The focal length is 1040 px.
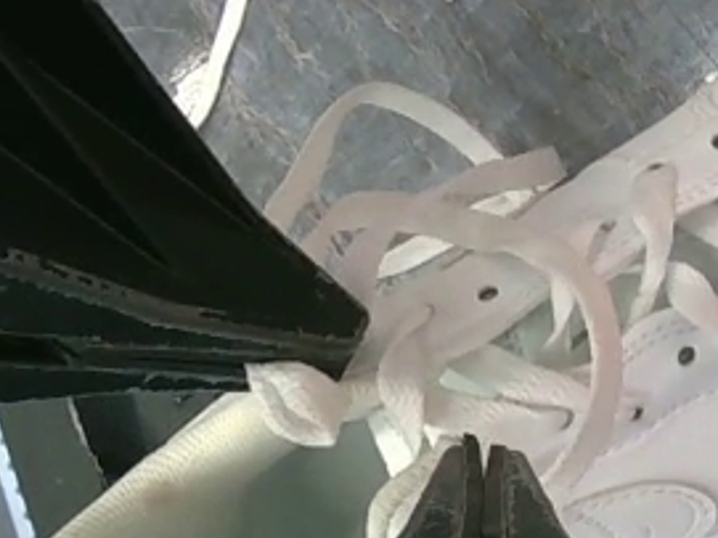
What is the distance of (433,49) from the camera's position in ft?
1.039

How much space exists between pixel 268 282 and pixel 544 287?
0.165 ft

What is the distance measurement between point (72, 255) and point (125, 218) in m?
0.011

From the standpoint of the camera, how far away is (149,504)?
9.82 inches

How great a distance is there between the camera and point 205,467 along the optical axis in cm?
24.7

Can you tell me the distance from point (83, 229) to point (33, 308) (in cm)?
1.9

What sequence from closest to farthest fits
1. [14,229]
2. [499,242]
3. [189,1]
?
[14,229]
[499,242]
[189,1]

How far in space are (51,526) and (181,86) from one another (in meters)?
0.180

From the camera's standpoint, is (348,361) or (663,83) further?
(663,83)

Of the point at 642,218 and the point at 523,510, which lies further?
the point at 642,218

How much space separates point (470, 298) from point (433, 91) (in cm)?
13.7

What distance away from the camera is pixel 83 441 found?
408mm

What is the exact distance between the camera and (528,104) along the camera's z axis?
29.7 centimetres

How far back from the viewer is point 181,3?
0.381 m

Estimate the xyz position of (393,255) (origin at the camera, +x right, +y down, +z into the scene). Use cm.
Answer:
(0.7, -0.2, 20.8)

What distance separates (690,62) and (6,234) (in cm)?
18.6

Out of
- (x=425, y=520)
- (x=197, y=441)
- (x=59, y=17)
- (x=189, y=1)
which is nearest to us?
(x=425, y=520)

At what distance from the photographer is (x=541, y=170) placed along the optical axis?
232 mm

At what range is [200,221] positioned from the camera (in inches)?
6.94

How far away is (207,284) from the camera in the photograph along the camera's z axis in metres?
0.167

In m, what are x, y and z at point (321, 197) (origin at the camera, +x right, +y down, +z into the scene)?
(-0.011, -0.023, 0.341)

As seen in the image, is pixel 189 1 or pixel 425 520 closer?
pixel 425 520

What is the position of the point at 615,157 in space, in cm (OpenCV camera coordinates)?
(5.3, -2.3, 21.1)
